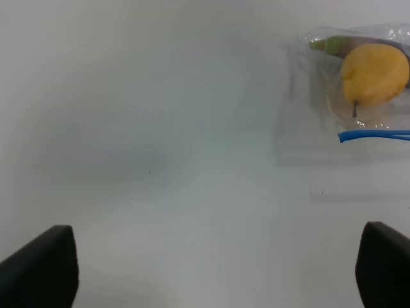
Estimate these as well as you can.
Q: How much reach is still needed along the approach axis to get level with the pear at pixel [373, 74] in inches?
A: 13.9 in
